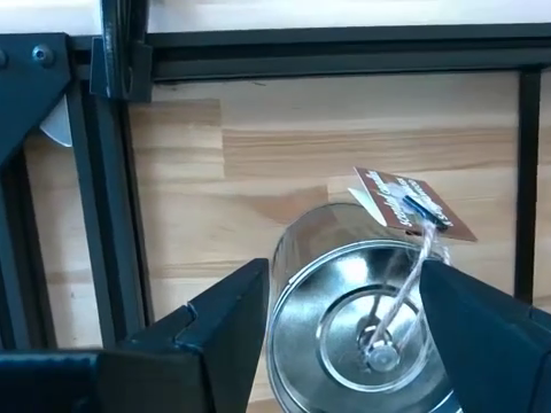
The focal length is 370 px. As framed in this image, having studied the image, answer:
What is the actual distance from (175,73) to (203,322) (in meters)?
0.160

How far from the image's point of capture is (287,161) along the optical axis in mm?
215

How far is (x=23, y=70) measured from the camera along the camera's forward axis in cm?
18.8

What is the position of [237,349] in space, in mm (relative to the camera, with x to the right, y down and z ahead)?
(-8, 29, 76)

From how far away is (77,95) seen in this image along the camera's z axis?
0.192 m

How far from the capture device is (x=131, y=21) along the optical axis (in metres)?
0.182

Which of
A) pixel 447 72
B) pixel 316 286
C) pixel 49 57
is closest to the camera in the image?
pixel 316 286

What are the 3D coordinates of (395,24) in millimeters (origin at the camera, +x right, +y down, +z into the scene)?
(68, -103, 204)

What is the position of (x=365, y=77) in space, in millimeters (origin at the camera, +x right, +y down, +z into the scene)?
(52, -74, 209)

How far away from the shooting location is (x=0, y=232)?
0.665 feet

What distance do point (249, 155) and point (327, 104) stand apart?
0.053 m

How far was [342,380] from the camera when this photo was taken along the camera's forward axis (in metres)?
0.134

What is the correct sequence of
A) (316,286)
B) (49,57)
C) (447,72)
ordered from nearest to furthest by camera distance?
1. (316,286)
2. (49,57)
3. (447,72)

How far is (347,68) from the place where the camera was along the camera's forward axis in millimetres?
199

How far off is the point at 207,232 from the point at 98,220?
0.056m

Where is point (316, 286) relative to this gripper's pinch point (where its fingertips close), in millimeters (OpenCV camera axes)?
(-7, 8, 22)

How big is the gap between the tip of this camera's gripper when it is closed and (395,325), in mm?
38

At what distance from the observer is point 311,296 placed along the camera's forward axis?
0.428 feet

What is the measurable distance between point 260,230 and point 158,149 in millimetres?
72

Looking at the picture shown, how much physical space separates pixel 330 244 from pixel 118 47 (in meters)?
0.131

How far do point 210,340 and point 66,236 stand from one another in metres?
0.193

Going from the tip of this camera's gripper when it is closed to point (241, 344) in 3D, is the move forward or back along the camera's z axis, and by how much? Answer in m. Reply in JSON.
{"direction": "back", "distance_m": 0.028}

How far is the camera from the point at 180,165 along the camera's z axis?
21.7cm

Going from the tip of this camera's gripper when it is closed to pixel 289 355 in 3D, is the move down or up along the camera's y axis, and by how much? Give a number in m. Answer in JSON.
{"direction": "down", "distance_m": 0.034}

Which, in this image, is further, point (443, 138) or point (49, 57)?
point (443, 138)

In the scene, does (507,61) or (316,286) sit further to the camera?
(507,61)
